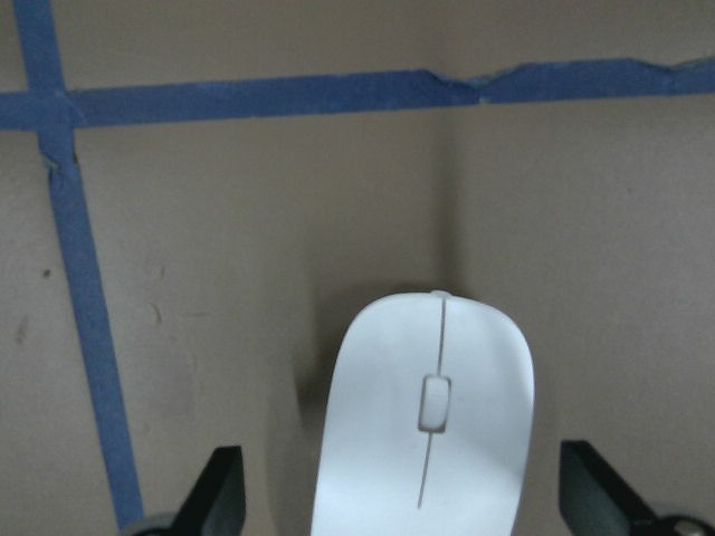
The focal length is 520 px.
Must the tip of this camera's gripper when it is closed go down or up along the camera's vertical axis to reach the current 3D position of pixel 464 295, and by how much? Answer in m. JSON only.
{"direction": "up", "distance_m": 0.049}

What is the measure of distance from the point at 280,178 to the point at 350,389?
6.2 centimetres

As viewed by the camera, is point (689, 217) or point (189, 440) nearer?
point (689, 217)

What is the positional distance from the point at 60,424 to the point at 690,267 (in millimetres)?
202

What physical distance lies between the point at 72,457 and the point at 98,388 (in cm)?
2.8

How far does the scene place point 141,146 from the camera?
0.144 metres

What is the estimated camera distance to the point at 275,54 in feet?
0.452

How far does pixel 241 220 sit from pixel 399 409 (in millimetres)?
69

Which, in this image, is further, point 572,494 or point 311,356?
point 311,356

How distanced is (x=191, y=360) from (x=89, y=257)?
0.043m

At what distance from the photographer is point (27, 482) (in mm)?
174

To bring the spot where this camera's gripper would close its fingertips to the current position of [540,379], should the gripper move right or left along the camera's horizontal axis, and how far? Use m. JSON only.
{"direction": "right", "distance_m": 0.045}

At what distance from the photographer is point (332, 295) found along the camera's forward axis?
0.156 m

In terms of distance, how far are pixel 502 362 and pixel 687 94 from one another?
0.088 m

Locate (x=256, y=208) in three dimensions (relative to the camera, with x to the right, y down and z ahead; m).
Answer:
(-0.030, -0.017, 0.149)

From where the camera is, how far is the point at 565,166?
0.145 m

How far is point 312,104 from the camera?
141 mm

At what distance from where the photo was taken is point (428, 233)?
15.1cm

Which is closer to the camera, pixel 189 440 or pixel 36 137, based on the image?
pixel 36 137

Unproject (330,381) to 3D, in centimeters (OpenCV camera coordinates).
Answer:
(-0.9, 3.6, 16.3)

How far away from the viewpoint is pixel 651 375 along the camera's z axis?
16.2cm

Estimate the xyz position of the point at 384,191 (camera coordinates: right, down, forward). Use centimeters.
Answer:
(0.7, -2.2, 14.7)

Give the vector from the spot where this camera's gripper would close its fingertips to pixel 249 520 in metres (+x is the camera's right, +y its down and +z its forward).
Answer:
(-0.049, 0.029, 0.017)

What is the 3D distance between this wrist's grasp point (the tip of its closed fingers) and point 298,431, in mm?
33

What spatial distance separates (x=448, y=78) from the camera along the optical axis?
13.9 cm
